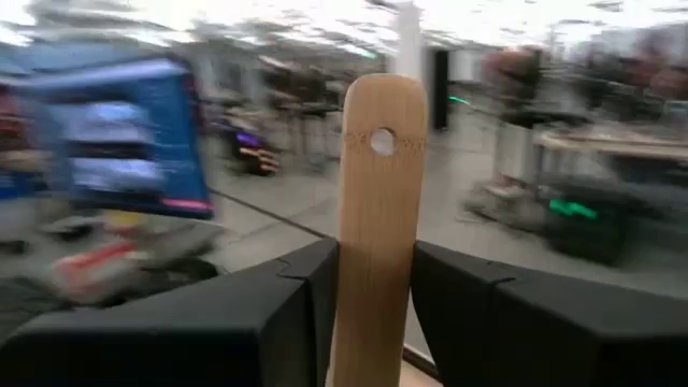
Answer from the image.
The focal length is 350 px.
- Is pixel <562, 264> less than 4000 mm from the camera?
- yep
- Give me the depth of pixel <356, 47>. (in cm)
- 463.0 cm
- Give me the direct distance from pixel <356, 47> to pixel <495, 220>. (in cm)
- 287.0 cm
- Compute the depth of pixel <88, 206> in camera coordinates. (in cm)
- 125.0 cm
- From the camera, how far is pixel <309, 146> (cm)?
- 509.1 cm
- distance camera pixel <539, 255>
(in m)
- 2.677 m
